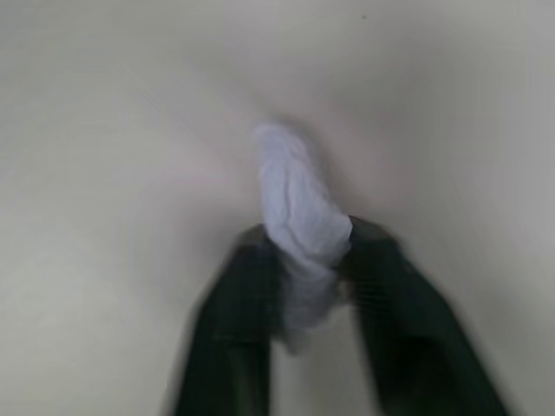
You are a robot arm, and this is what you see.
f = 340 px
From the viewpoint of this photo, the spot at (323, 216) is 8 cm away.
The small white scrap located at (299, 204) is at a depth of 8 cm.
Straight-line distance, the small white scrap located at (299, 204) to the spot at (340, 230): 1 cm.
